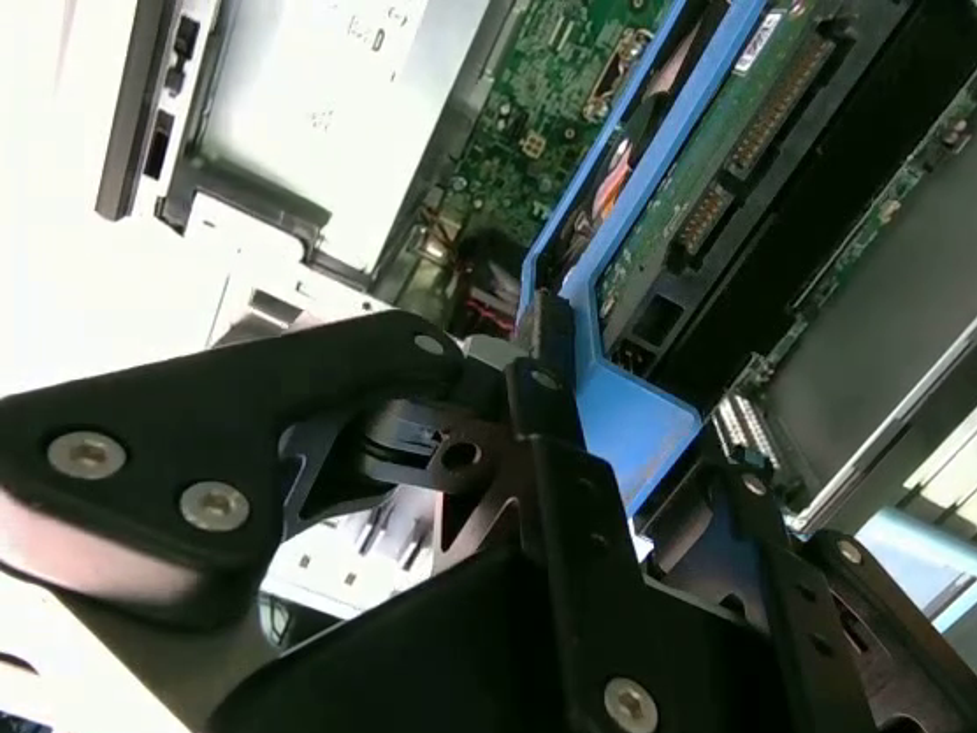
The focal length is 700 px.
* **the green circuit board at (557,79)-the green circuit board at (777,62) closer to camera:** the green circuit board at (777,62)
